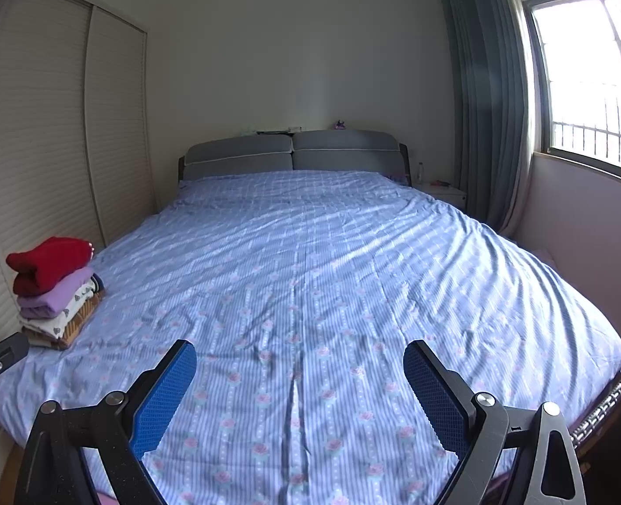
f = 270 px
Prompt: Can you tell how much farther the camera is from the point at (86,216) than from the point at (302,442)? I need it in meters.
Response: about 1.02 m

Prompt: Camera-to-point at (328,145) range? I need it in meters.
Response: about 2.02 m

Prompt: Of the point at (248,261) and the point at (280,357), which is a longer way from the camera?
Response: the point at (248,261)

